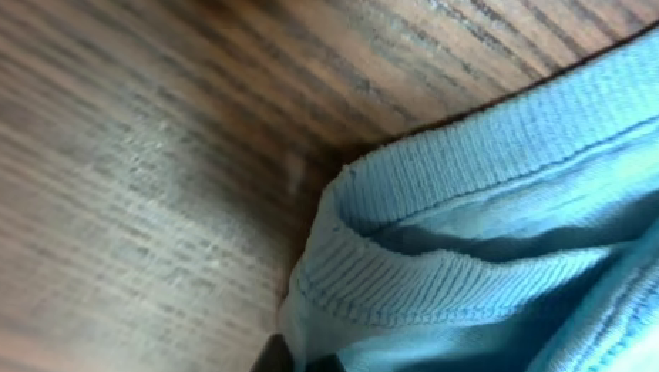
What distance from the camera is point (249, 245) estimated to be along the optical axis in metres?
0.086

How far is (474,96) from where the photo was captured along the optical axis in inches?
2.75

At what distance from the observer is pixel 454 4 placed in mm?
64

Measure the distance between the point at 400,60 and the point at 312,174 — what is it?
0.076 feet

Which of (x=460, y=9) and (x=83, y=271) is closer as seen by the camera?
(x=460, y=9)

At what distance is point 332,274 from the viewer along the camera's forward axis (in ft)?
0.278

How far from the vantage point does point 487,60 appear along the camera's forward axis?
6.7 cm

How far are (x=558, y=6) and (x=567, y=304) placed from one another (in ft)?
0.196

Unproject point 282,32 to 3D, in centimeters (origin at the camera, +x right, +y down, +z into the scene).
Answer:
(-0.7, -2.2, 6.6)

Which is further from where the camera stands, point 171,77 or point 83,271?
point 83,271

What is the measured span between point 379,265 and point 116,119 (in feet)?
0.167

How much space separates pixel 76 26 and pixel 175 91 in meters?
0.016

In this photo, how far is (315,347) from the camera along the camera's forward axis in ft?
0.291

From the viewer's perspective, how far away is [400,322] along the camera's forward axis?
92 mm

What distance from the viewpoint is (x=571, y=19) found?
64mm

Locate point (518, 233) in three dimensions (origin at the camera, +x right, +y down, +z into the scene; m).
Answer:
(0.034, 0.009, 0.085)

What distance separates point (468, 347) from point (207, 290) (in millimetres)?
56

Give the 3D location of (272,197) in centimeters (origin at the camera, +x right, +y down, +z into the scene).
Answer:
(-1.0, 0.2, 8.1)

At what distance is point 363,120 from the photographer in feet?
0.239

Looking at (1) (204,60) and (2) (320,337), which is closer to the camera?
(1) (204,60)
